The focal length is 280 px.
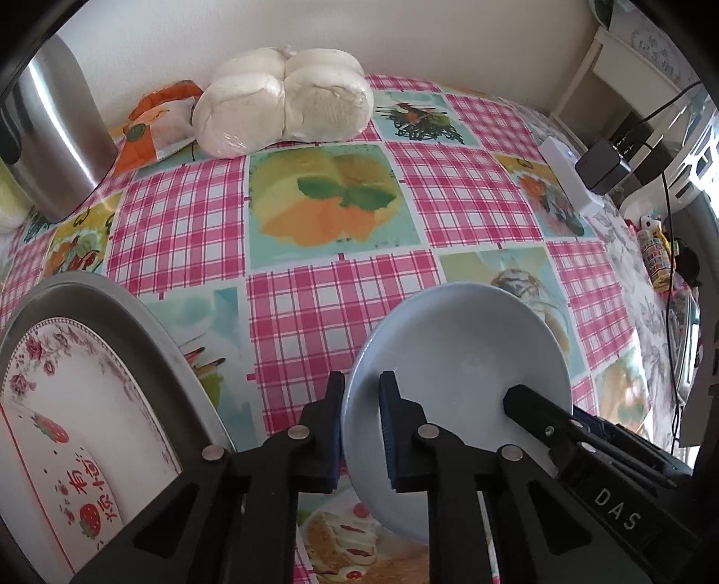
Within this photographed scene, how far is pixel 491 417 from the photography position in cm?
13.2

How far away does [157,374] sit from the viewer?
0.272ft

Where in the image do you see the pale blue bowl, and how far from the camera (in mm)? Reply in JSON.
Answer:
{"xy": [463, 355], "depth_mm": 139}

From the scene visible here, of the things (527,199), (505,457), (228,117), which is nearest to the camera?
(505,457)

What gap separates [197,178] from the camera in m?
0.18

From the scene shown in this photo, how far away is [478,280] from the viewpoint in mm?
180

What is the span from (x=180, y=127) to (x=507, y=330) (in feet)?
0.97

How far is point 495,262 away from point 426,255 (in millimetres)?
57

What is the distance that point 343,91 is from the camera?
0.515ft

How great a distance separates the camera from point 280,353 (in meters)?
0.15

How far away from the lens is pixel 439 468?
0.06 meters

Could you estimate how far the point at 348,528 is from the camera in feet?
0.38

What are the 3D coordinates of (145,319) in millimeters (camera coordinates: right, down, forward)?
(-84, 4, 86)

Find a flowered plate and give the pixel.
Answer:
(76, 387)

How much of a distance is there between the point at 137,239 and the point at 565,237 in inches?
14.94

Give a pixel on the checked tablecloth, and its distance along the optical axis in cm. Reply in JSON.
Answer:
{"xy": [327, 306], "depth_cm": 15.9}

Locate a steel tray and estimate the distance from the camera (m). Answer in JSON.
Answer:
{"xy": [134, 315], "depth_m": 0.085}

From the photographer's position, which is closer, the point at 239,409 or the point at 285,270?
the point at 239,409

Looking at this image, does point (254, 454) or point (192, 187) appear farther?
point (192, 187)

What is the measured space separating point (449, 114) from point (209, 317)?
13.13 inches

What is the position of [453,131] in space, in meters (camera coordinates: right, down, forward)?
(0.105, -0.196, 0.246)
